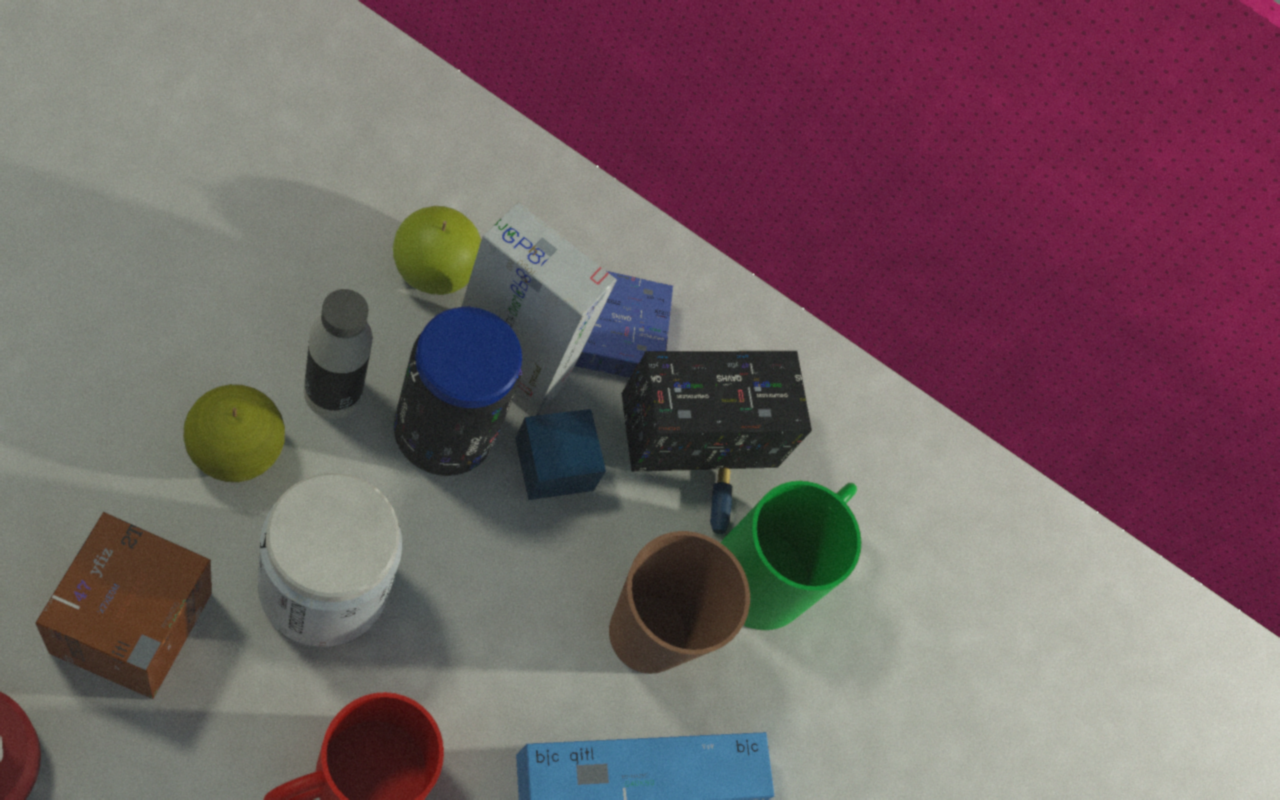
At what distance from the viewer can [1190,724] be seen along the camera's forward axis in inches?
44.30

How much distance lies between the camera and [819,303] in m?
1.471

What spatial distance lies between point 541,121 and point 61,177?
54.8 cm

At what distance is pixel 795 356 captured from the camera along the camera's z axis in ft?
3.545

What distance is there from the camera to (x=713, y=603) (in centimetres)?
100.4

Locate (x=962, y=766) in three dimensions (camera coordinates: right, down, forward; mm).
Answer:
(238, 271, 1063)

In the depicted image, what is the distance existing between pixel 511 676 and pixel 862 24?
0.588 m

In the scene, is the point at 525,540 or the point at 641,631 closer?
the point at 641,631

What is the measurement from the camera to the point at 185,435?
3.202 ft

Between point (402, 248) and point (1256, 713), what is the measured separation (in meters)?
0.762

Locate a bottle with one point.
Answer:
(338, 355)

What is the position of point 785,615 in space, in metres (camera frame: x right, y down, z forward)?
(0.104, 0.154, 1.032)

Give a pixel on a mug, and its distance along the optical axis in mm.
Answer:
(797,548), 1093 mm

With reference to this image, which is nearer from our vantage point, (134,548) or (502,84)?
(134,548)

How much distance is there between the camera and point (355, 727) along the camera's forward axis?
3.153 feet

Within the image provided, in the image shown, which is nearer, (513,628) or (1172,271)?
(513,628)

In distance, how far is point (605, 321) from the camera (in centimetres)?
110.9

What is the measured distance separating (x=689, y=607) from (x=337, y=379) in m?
0.297

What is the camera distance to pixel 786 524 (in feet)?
3.531
